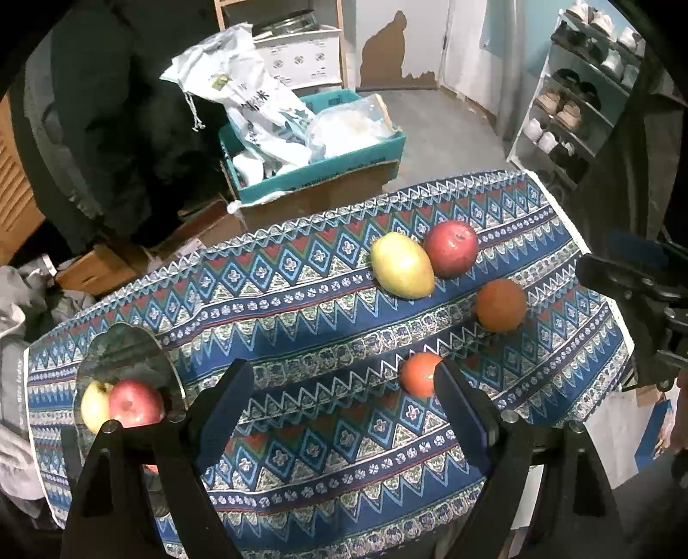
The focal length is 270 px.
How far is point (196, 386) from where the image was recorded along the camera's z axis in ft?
0.823

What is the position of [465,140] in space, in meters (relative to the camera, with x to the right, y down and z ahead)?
(0.610, -0.745, 1.058)

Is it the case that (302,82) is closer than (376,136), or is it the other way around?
(376,136)

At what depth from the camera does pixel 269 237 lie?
0.318m

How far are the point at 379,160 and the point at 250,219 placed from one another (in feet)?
0.920

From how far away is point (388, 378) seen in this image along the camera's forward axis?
26.7cm

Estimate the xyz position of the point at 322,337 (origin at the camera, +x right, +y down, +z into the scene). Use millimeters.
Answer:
(-22, 52, 283)

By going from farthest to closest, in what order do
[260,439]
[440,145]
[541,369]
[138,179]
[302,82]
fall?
[440,145] > [302,82] > [138,179] > [541,369] > [260,439]

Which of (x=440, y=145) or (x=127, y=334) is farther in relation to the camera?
(x=440, y=145)

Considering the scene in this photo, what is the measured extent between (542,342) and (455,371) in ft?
0.932

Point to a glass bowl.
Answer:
[125,348]

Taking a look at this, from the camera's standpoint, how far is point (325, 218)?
325 millimetres

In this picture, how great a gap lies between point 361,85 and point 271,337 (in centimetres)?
164.9

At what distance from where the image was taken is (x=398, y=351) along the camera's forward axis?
0.279m

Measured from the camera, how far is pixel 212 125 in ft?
1.407

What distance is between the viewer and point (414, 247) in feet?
0.888

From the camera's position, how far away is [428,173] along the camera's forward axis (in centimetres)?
92.9

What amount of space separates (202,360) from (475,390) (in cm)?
26.9
